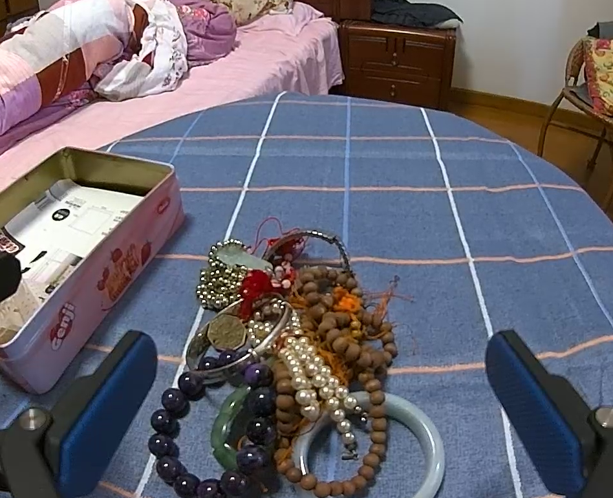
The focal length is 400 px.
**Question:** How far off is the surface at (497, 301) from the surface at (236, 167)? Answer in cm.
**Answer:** 26.5 centimetres

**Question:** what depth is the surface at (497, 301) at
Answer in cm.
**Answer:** 24.3 centimetres

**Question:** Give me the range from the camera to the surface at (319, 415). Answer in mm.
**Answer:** 166 millimetres

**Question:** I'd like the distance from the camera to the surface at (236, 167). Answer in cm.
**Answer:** 37.9 centimetres

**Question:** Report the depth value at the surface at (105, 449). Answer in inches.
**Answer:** 2.9 inches

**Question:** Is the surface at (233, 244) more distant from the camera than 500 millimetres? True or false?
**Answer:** false

